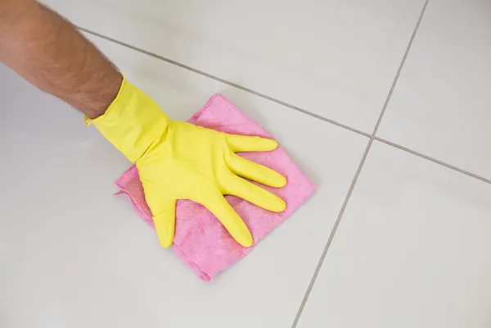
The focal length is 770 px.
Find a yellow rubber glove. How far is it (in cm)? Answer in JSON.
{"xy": [186, 164], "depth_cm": 99.2}
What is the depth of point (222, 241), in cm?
98.8
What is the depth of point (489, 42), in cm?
113.2
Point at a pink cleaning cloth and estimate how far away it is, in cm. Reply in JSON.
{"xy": [203, 224], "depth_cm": 100.2}
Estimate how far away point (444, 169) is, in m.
1.046
